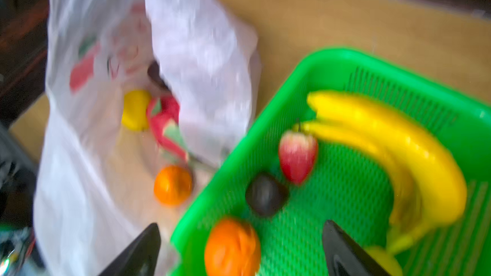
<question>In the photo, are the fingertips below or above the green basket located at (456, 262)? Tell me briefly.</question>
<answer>In the photo, the fingertips are above the green basket located at (456, 262).</answer>
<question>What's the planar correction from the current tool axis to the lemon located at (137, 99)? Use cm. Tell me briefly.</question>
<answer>Move 18.4 centimetres to the left and 3.5 centimetres down.</answer>
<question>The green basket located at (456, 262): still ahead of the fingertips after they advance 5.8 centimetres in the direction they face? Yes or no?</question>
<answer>No</answer>
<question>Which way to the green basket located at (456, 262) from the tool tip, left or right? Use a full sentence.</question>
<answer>The side of the gripper that the green basket located at (456, 262) is on is the right.</answer>
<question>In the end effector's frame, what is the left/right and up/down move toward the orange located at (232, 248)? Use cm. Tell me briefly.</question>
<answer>Shift 0.6 centimetres to the left and 13.4 centimetres down.</answer>
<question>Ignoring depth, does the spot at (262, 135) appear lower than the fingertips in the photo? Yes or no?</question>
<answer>No.</answer>
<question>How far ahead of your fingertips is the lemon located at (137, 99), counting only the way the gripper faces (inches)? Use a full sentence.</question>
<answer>In the pointing direction, the distance still to close between the jaws and the lemon located at (137, 99) is 10.8 inches.</answer>
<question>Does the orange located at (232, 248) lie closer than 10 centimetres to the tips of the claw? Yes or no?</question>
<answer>No</answer>
